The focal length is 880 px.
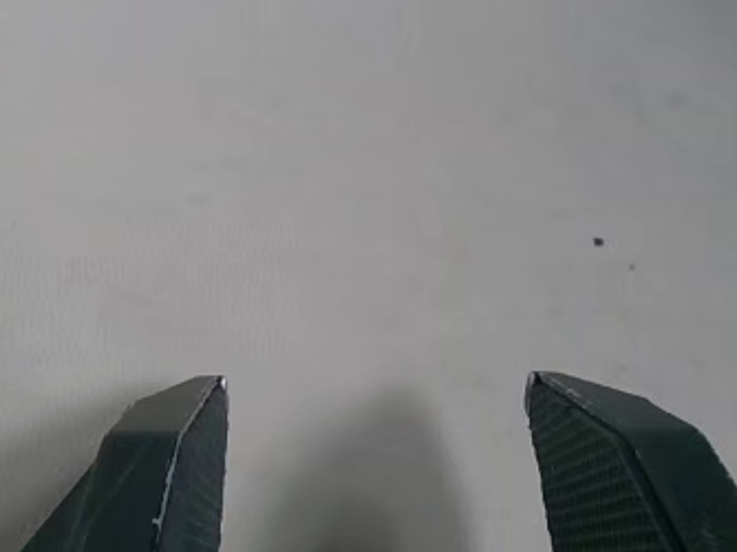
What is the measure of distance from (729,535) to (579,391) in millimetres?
32

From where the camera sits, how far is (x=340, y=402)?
11.4 cm

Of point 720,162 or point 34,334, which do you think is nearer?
point 34,334

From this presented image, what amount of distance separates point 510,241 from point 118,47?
0.072 meters

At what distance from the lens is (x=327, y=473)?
106mm

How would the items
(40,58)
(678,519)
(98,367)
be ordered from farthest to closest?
(40,58) → (98,367) → (678,519)

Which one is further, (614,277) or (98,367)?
(614,277)

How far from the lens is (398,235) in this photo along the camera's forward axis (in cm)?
13.5

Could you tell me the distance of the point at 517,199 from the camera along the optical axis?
147 mm

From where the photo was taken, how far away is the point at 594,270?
142 millimetres

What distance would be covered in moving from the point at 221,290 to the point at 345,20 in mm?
69

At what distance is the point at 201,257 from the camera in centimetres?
12.1

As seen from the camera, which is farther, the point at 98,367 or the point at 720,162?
the point at 720,162

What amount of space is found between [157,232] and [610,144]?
0.283 ft

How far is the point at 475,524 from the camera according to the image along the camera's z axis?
0.353ft

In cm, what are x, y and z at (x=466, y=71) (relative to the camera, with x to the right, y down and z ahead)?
(1.8, -3.7, 16.4)

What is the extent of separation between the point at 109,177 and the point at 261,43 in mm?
43

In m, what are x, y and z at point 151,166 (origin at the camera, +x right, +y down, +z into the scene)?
(-0.033, -0.016, 0.129)

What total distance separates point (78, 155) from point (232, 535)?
62 millimetres

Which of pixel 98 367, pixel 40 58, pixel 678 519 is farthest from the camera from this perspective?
pixel 40 58

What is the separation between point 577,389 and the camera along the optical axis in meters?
0.101

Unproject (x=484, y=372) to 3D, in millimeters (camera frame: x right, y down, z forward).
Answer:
(16, 14, 124)

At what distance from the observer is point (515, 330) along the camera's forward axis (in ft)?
0.427
